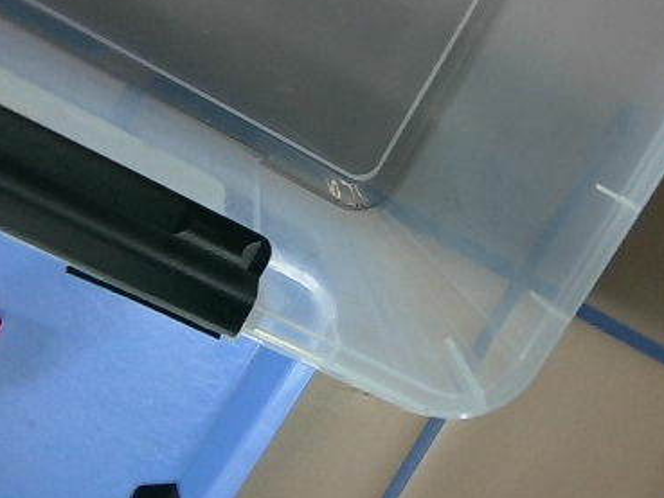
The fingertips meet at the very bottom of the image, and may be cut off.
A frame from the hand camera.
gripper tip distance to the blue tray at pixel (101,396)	13.0 inches
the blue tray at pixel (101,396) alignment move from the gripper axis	left: 6.2 inches, down: 3.2 inches
